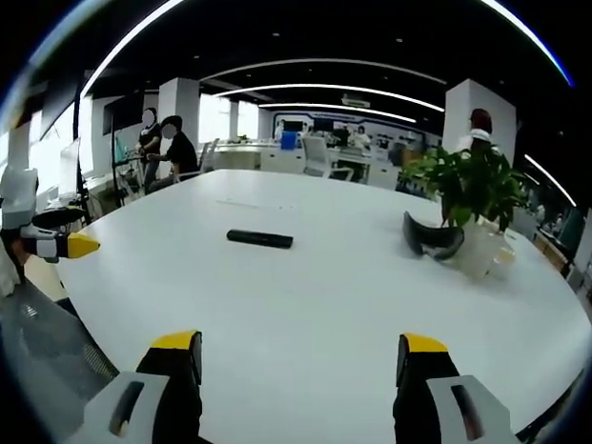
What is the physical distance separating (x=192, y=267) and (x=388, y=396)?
377 millimetres

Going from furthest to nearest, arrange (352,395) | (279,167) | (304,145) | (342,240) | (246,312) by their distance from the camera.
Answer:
(279,167), (304,145), (342,240), (246,312), (352,395)

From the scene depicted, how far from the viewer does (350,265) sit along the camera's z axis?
1.234 ft

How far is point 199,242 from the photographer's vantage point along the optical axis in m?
0.421

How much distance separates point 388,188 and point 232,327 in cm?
260.8

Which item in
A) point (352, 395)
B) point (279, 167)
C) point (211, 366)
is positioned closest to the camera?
point (352, 395)

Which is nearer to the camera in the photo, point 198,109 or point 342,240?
point 342,240

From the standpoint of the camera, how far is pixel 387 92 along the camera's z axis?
3376 mm

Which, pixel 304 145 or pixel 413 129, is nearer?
pixel 304 145

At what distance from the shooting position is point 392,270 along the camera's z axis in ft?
1.196

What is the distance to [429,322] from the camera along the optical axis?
0.772ft

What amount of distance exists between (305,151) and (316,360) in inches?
87.53

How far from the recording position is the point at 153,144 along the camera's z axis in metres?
1.812

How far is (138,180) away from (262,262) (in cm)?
218.1

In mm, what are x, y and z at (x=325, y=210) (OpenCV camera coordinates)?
(95, -39, 646)

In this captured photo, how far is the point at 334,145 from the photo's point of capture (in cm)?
435.3

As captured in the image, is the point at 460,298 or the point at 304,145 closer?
the point at 460,298

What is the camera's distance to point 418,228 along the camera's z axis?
0.440m

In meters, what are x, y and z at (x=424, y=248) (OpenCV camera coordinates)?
(0.321, 0.060, 0.424)

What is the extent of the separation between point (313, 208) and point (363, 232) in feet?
0.656

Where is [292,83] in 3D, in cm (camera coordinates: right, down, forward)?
(-9.2, -316.3, 376.8)

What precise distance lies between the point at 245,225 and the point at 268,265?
0.603 ft

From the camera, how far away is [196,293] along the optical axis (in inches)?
10.95
